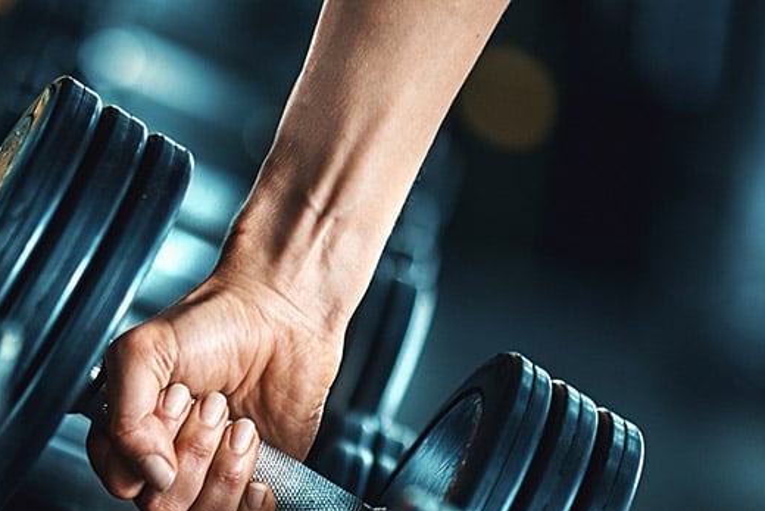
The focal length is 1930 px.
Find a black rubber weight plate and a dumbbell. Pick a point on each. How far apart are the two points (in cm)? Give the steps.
Black rubber weight plate: pixel (102, 293), depth: about 75.4 cm
Dumbbell: pixel (96, 261), depth: about 75.9 cm
Offset across the image: about 1.3 cm
Depth offset = 75.9 - 75.4 = 0.5 cm
Straight-line distance = sqrt(offset across the image^2 + depth offset^2) = sqrt(1.3^2 + 0.5^2) = 1.4 cm
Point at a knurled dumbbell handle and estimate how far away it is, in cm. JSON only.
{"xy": [299, 501], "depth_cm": 81.6}
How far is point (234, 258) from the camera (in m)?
0.930
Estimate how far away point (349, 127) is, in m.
0.917
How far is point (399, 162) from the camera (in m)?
0.929
